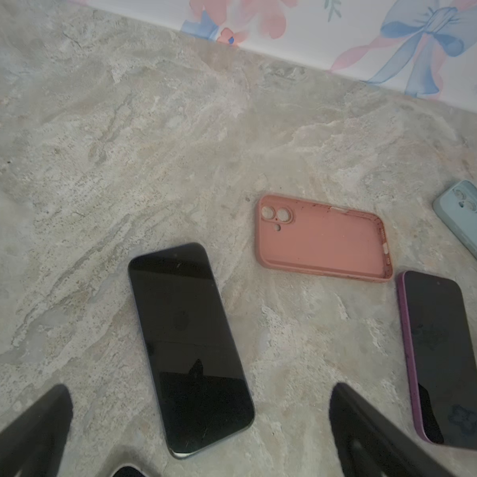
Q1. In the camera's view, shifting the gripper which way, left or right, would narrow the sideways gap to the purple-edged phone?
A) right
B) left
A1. A) right

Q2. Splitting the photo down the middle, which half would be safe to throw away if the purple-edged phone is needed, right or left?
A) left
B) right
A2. A) left

